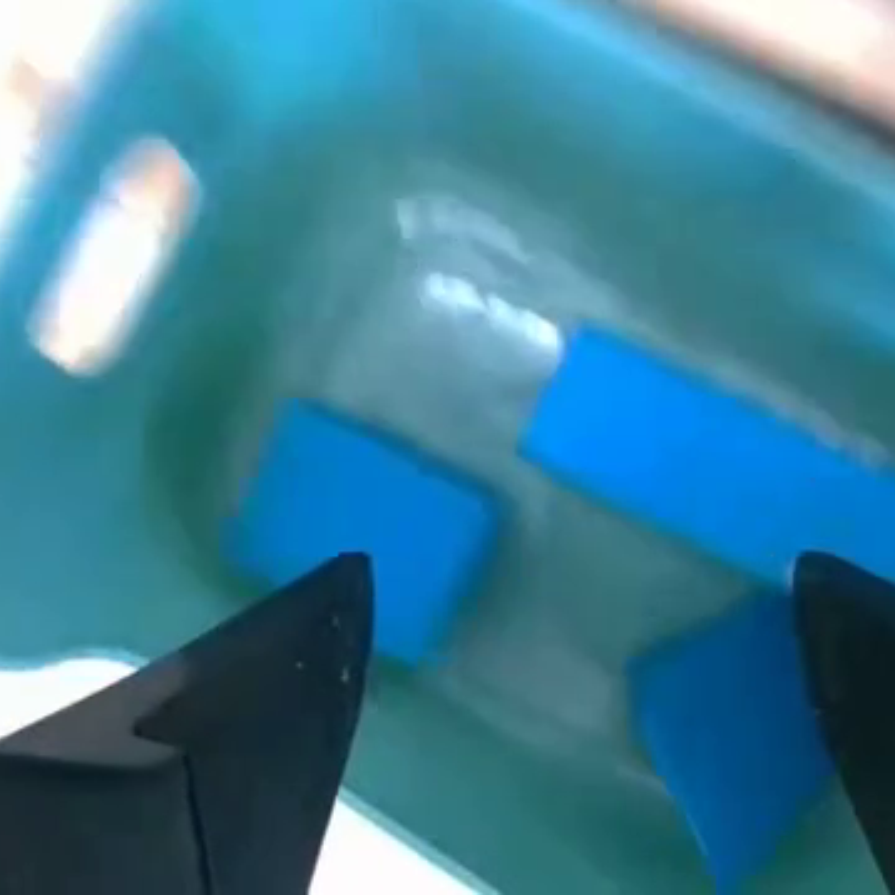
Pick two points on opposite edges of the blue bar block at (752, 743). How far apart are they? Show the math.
True size ≈ 3.4 cm
Edges: (696, 633), (794, 823)
Size in pixels = √((794 − 696)² + (823 − 633)²) = 214 px
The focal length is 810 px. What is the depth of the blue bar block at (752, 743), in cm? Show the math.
Depth = focal length × true size / size in pixels = 810 × 3.4 / 214 = 12.9 cm
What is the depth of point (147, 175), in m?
0.163
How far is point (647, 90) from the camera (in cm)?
9.3
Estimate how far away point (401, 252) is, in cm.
15.0
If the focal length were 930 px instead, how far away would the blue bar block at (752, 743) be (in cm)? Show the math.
Depth = focal length × true size / size in pixels = 930 × 3.4 / 214 = 14.8 cm
